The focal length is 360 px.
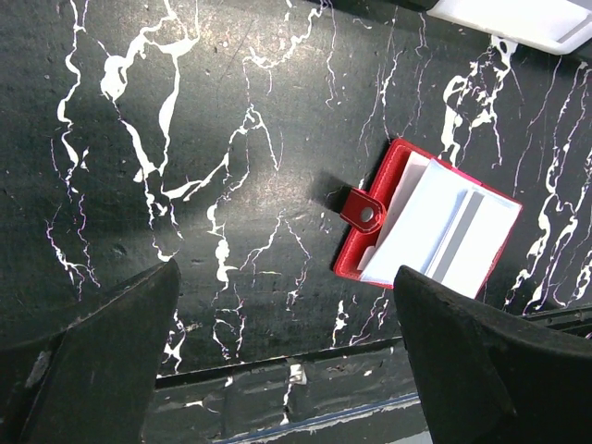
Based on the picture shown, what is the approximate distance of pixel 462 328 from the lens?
0.089 meters

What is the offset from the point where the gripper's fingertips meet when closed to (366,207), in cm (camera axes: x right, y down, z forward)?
(4.8, -2.9, 6.7)

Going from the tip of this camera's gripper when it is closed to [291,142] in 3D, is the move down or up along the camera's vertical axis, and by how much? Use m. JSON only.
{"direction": "up", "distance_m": 0.068}

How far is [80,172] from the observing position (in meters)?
0.183

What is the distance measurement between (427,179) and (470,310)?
6.38 inches

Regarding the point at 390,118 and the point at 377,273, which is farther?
the point at 377,273

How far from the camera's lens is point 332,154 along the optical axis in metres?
0.233

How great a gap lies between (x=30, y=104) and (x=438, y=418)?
8.15 inches

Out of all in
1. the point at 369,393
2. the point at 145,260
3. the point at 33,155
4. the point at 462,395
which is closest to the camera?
the point at 462,395

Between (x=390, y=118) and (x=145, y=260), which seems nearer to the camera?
(x=145, y=260)

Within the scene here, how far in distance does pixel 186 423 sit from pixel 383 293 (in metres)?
0.178

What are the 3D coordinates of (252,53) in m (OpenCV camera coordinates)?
(-0.020, -0.092, 0.195)

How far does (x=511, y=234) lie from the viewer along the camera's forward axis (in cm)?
33.0

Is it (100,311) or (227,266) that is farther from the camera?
(227,266)

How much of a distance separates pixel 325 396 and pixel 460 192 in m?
0.202

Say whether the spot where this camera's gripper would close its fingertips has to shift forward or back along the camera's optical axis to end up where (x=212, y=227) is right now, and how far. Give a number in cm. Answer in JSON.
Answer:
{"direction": "forward", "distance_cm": 7.0}

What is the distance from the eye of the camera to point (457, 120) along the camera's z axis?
0.861 feet

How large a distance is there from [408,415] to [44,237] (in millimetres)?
355

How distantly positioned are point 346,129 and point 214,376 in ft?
0.639

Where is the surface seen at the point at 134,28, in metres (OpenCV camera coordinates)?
(-0.074, -0.094, 0.171)

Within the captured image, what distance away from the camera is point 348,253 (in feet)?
0.841

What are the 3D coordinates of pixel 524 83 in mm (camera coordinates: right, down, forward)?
(181, -108, 275)

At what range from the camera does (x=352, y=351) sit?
306 mm

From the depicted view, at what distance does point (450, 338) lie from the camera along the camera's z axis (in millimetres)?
97

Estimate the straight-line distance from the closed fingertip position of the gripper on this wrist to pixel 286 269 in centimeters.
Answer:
10.1

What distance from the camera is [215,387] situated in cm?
26.3

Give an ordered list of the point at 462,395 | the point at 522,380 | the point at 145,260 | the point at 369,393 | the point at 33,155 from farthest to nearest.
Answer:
1. the point at 369,393
2. the point at 145,260
3. the point at 33,155
4. the point at 462,395
5. the point at 522,380
